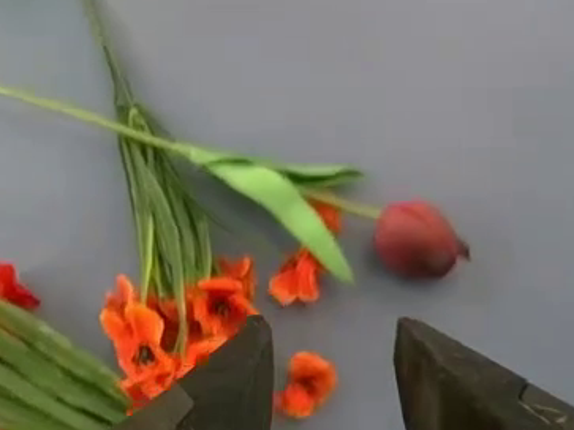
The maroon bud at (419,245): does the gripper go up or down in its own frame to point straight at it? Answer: down
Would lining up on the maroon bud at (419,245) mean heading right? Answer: Yes
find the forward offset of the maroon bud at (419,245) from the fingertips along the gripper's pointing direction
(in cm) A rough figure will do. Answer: 13
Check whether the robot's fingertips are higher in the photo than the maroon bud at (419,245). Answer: No
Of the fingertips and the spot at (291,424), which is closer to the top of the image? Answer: The fingertips
